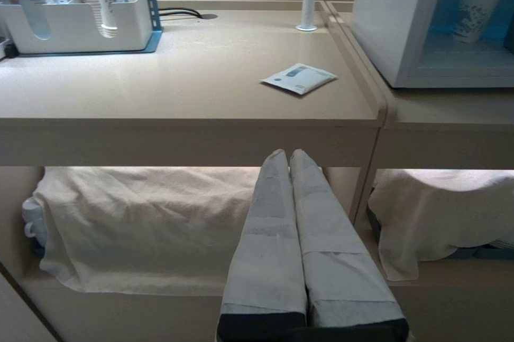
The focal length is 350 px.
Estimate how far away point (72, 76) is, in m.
0.680
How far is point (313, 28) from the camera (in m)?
0.919
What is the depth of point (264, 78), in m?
0.670
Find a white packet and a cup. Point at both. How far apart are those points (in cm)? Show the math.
White packet: at (302, 78), depth ≈ 65.9 cm
Cup: at (476, 22), depth ≈ 65.7 cm
Difference in the image plane ≈ 35.4 cm
Depth difference = 65.9 − 65.7 = 0.2 cm
Distance = √(difference in the image plane² + depth difference²) = √(35.4² + 0.2²) = 35.4 cm
